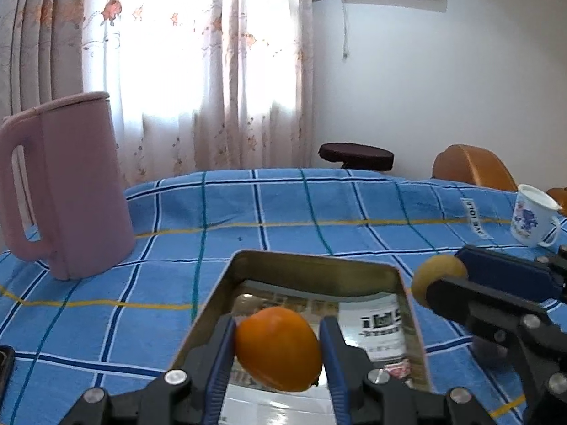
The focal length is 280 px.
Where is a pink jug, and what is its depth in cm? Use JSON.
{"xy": [65, 138], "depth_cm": 21.5}
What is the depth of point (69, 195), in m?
0.242
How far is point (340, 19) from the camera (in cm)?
183.5
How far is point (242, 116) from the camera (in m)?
1.483
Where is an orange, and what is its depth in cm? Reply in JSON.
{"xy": [276, 346], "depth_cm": 10.2}
